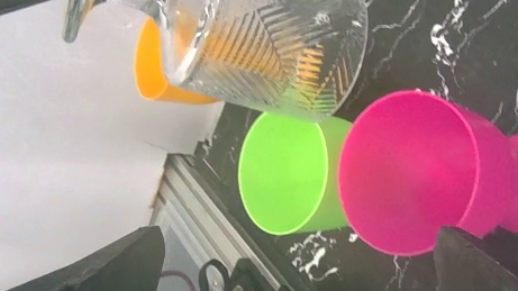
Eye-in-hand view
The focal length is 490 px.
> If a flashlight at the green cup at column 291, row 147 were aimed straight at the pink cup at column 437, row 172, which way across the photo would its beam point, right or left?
Right
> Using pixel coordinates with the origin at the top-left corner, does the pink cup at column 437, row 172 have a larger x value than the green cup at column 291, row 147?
Yes
